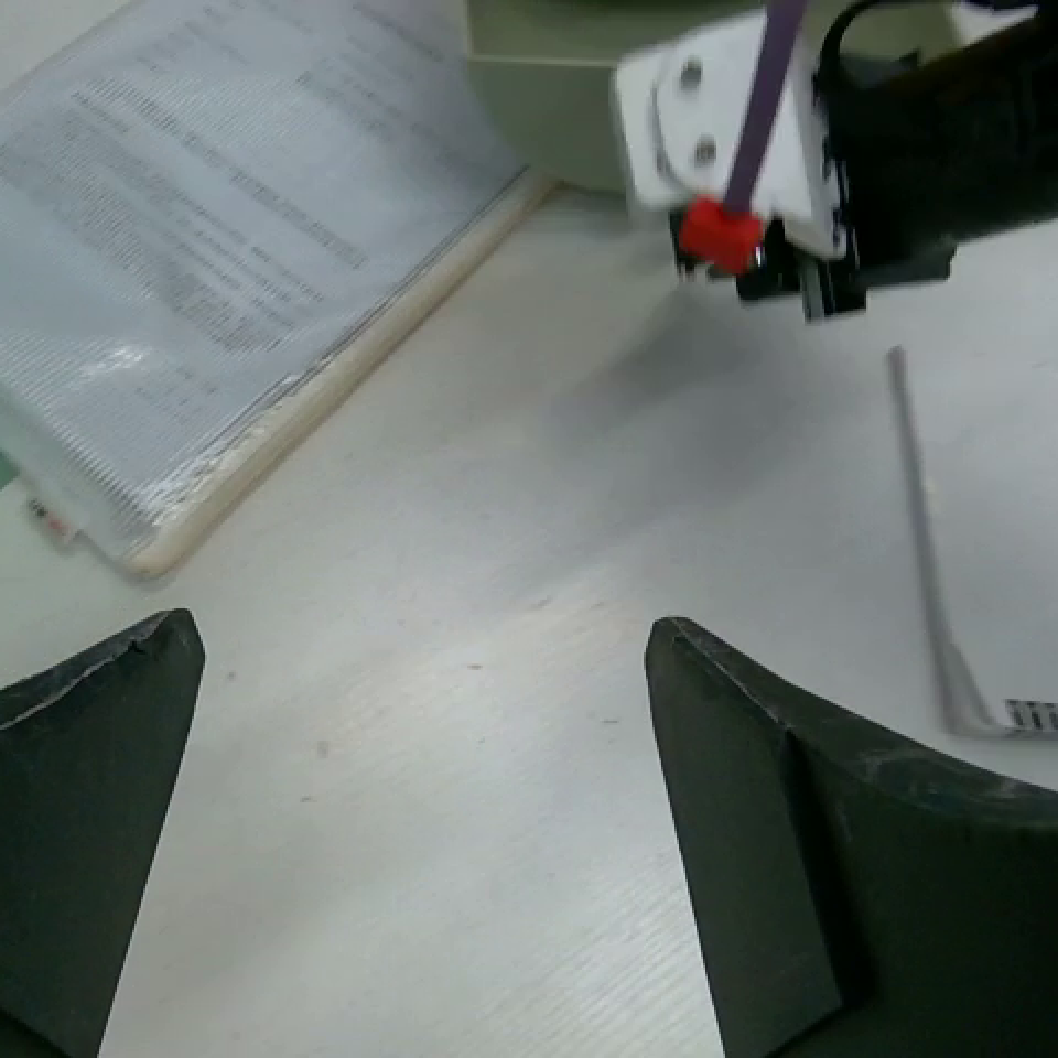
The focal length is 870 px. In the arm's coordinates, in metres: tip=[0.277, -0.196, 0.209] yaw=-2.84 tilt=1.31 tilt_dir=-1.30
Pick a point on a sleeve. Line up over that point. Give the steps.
Sleeve: at (203, 243)
Spot straight below the gripper: (383, 791)
Gap right in the image: about -0.091 m
Gap up in the image: about 0.242 m
Image right, in the arm's axes = (cos(yaw), sin(yaw)) = (cos(-2.84), sin(-2.84)) = (-0.955, -0.297)
Image up, in the arm's axes = (-sin(yaw), cos(yaw)) = (0.297, -0.955)
Move = gap right * image right + gap up * image up = -0.091 * (-0.955, -0.297) + 0.242 * (0.297, -0.955) = (0.159, -0.204) m
Target = tip + move = (0.277, -0.196) + (0.159, -0.204) = (0.436, -0.400) m
Length of the move = sqrt(0.159^2 + (-0.204)^2) = 0.259 m
Lined up already (within 0.02 m)? 0.259 >= 0.02, so no
